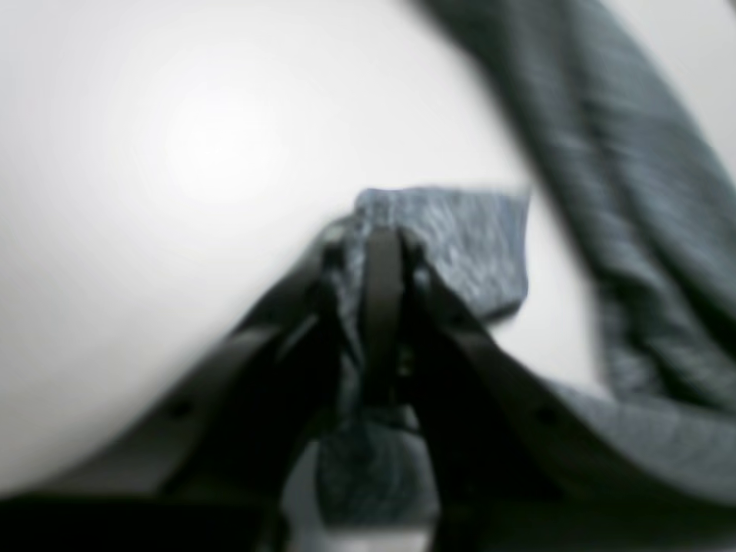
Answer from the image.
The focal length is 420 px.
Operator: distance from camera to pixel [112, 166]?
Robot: 10.3 cm
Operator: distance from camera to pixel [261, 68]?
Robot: 12.7 cm
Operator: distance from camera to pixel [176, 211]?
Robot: 11.0 cm
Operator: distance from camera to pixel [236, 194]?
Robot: 11.9 cm
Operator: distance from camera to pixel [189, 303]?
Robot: 10.9 cm
